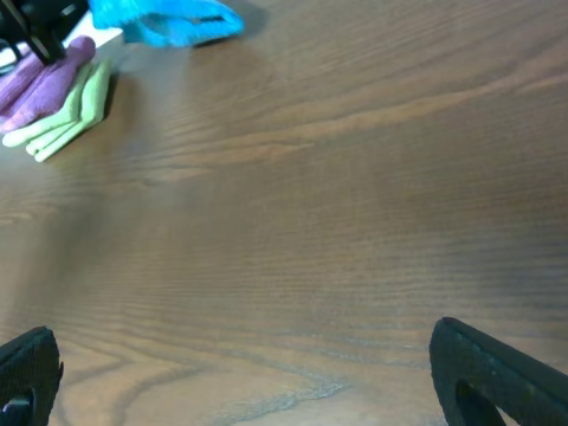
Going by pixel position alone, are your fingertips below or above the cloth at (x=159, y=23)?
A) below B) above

A

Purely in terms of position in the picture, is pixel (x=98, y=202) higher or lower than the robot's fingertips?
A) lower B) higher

B

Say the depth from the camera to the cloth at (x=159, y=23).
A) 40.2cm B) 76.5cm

A

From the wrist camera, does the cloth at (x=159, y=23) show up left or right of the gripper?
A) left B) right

A

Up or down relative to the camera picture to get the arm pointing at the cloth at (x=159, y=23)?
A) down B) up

B

